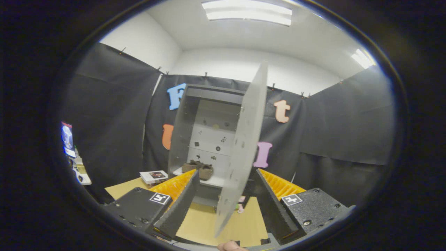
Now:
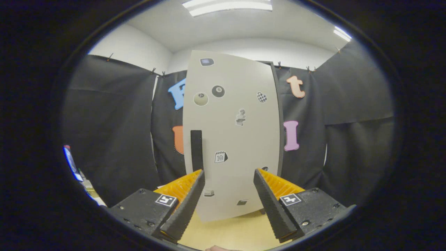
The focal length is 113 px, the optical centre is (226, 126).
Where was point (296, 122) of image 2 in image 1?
[270, 145]
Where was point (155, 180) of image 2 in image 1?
[139, 166]
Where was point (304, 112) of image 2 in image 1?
[282, 137]
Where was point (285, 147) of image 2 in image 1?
[254, 164]
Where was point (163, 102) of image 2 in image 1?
[161, 100]
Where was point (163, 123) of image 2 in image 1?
[156, 119]
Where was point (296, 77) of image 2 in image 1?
[285, 102]
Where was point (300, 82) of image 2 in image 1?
[288, 107]
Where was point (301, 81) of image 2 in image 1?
[289, 107]
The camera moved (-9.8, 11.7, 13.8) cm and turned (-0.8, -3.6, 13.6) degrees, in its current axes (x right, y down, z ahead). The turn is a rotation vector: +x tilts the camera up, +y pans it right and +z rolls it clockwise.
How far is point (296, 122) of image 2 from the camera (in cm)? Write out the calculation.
Match in image 1: (270, 145)
Lens distortion: too large to triangulate
Depth: about 97.6 cm
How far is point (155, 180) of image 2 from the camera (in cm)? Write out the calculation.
Match in image 1: (139, 166)
Lens distortion: too large to triangulate
Depth: about 95.8 cm
